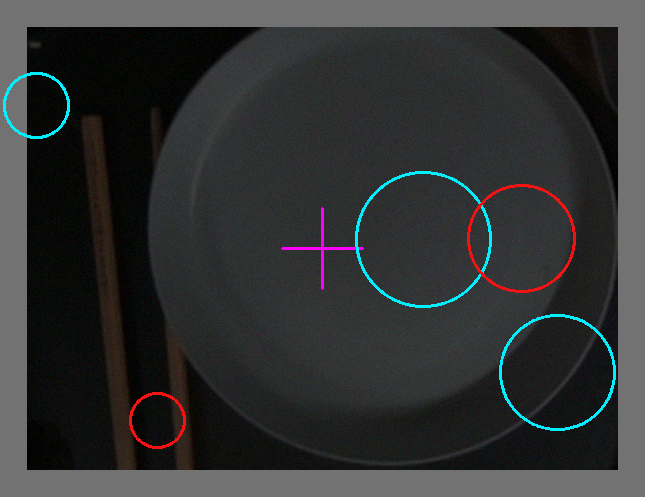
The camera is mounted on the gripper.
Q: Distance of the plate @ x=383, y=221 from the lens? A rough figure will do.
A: ~33 cm
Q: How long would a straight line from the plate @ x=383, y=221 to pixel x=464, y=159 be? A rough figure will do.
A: ~4 cm
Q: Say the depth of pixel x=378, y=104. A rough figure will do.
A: ~32 cm
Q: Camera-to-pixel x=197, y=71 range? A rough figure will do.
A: ~33 cm
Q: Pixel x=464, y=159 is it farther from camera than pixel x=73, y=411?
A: no
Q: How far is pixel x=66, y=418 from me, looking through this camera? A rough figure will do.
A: ~37 cm
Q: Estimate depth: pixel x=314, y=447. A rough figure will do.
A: ~33 cm
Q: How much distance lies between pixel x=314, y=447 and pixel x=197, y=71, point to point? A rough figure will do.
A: ~17 cm
